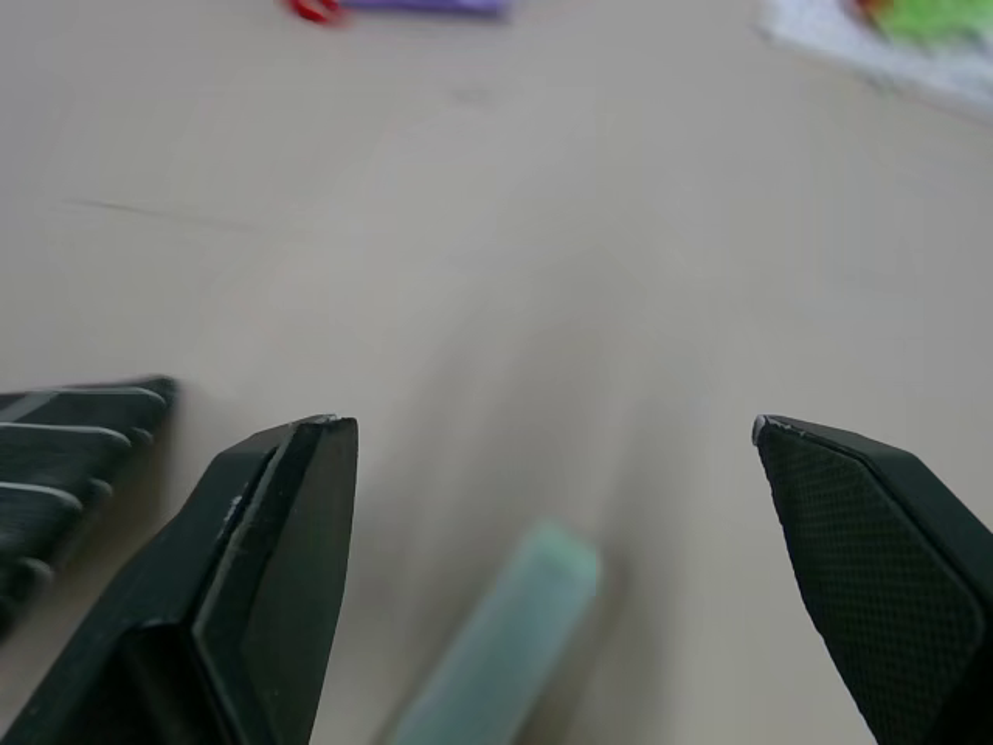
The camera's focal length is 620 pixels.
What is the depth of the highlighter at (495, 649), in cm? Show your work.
Actual span ≈ 2.6 cm
Edge pixels: (461, 625), (545, 684)
Span in the image = sqrt((545 - 461)^2 + (684 - 625)^2) = 103 px
Distance from the camera = focal length * actual span / span in the image = 620 * 2.6 / 103 = 15.7 cm
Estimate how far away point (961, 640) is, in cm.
5.9
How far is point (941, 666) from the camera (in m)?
0.060
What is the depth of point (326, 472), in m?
0.080
